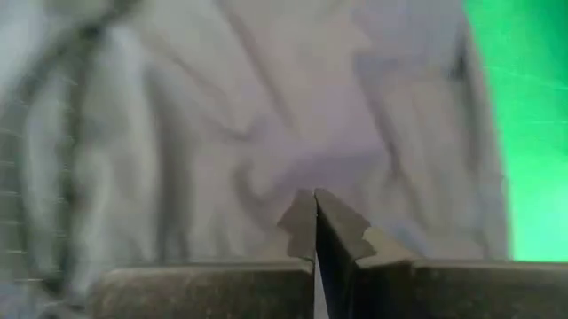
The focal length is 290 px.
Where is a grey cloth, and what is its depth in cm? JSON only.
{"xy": [257, 98], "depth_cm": 17.9}
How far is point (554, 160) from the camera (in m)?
0.193
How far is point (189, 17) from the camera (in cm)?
17.7
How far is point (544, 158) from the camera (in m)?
0.193
